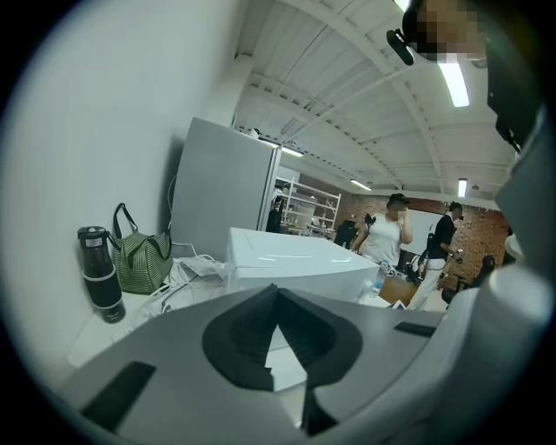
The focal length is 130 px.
From where the camera sits, does the surface at (307, 288) lie nearer than the surface at (347, 294)? Reply YES or NO. YES
Compute the depth of the surface at (228, 106) in camera coordinates. Use cm. Leave out the unit. 117.4
What's the distance from my viewpoint to the surface at (347, 202) in cm? Leave out the unit. 524.7
Say how far the surface at (307, 288) is from the surface at (347, 294). Use cm. Leave out the unit. 19.7
